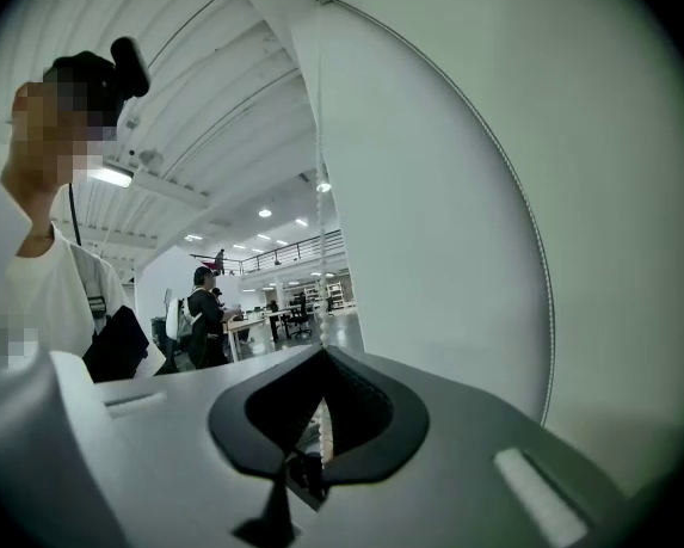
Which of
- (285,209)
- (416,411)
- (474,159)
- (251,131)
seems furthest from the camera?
(285,209)

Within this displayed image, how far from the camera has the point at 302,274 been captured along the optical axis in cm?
422.9

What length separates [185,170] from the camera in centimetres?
122.1

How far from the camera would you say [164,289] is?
8.928 feet

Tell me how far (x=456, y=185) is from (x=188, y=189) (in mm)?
2368

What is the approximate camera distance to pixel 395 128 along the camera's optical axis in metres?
0.189

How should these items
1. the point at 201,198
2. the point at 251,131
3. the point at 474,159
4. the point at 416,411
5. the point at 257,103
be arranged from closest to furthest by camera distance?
the point at 416,411 → the point at 474,159 → the point at 257,103 → the point at 251,131 → the point at 201,198

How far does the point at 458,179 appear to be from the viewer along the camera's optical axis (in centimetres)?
17.3

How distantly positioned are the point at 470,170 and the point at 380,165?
0.359 feet

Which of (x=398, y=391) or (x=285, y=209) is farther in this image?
(x=285, y=209)

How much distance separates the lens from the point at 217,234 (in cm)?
330.9

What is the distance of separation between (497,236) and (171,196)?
2.358m

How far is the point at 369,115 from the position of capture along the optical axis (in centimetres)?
19.8

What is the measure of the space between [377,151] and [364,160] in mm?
21

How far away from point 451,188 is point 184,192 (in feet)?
7.691

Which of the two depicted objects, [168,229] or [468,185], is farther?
[168,229]

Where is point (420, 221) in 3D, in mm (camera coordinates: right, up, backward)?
(88, 57, -188)

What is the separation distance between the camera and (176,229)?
73.60 inches

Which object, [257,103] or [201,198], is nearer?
[257,103]

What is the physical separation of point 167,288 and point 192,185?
2.710 meters

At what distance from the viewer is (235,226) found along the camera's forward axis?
3300 millimetres

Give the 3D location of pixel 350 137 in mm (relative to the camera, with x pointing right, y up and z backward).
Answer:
(14, 185, -208)

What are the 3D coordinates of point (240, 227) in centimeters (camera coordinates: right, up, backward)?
(-209.0, 94.8, -330.8)
